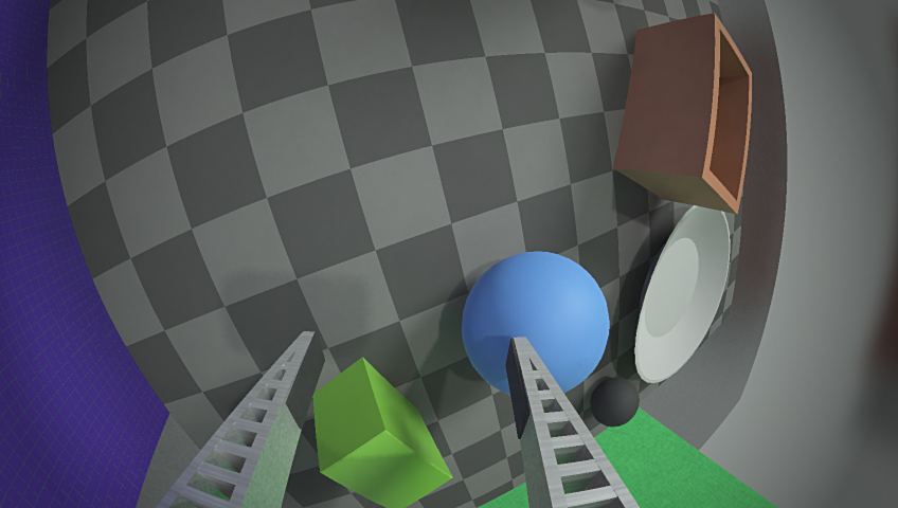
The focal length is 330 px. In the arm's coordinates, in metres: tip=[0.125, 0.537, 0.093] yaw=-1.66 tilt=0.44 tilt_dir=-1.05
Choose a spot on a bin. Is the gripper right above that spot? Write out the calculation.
Bin: at (687, 113)
Going straight down, the gripper lands at: (385, 301)
Error right in the picture ≈ 0.148 m
Error up in the picture ≈ 0.101 m
Picture right, in the arm's axes = (cos(yaw), sin(yaw)) = (cos(-1.66), sin(-1.66)) = (-0.089, -0.996)
Picture up, in the arm's axes = (-sin(yaw), cos(yaw)) = (0.996, -0.089)
Move = error right × picture right + error up × picture up = 0.148 × (-0.089, -0.996) + 0.101 × (0.996, -0.089) = (0.087, -0.156) m
New position = tip + move = (0.125, 0.537) + (0.087, -0.156) = (0.212, 0.381) m
Distance to move = √(0.087² + (-0.156)²) = 0.179 m
Lined up (within 0.02 m)? 0.179 ≥ 0.02, so no
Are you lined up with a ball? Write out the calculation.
Ball: at (537, 313)
Going straight down, the gripper lands at: (385, 301)
Error right in the picture ≈ 0.043 m
Error up in the picture ≈ 0.012 m (measured parallel to the ground, though from here the point appears below the landing spot)
Picture right, in the arm's axes = (cos(yaw), sin(yaw)) = (cos(-1.66), sin(-1.66)) = (-0.089, -0.996)
Picture up, in the arm's axes = (-sin(yaw), cos(yaw)) = (0.996, -0.089)
Move = error right × picture right + error up × picture up = 0.043 × (-0.089, -0.996) + 0.012 × (0.996, -0.089) = (0.008, -0.044) m
New position = tip + move = (0.125, 0.537) + (0.008, -0.044) = (0.133, 0.493) m
Distance to move = √(0.008² + (-0.044)²) = 0.045 m
Lined up (within 0.02 m)? 0.045 ≥ 0.02, so no
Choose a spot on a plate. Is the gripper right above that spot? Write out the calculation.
Plate: at (682, 293)
Going straight down, the gripper lands at: (385, 301)
Error right in the picture ≈ 0.258 m
Error up in the picture ≈ -0.034 m (measured parallel to the ground, though from here the point appears above the landing spot)
Picture right, in the arm's axes = (cos(yaw), sin(yaw)) = (cos(-1.66), sin(-1.66)) = (-0.089, -0.996)
Picture up, in the arm's axes = (-sin(yaw), cos(yaw)) = (0.996, -0.089)
Move = error right × picture right + error up × picture up = 0.258 × (-0.089, -0.996) + (-0.034) × (0.996, -0.089) = (-0.057, -0.254) m
New position = tip + move = (0.125, 0.537) + (-0.057, -0.254) = (0.068, 0.283) m
Distance to move = √((-0.057)² + (-0.254)²) = 0.260 m
Lined up (within 0.02 m)? 0.260 ≥ 0.02, so no
